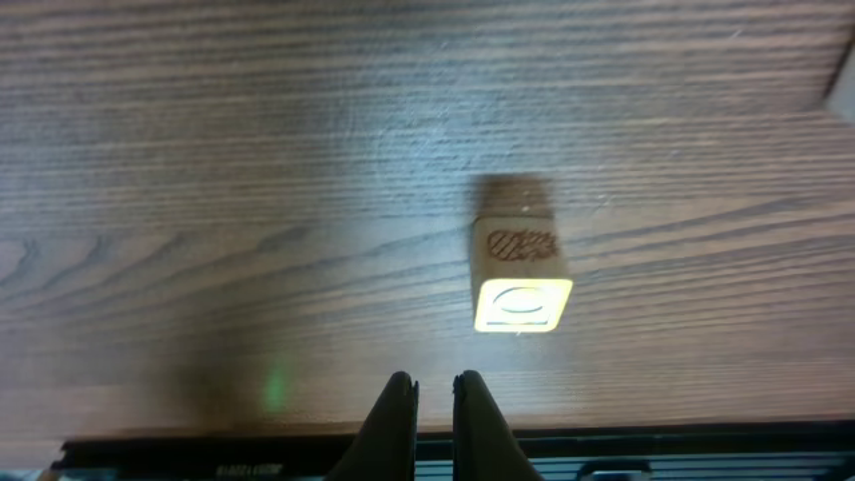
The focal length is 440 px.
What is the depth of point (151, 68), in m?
0.121
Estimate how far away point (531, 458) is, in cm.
30.0
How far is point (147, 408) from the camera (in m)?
0.282
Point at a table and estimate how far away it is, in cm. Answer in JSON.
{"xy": [202, 161], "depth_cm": 14.3}
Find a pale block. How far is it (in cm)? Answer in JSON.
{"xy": [523, 283], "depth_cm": 14.1}
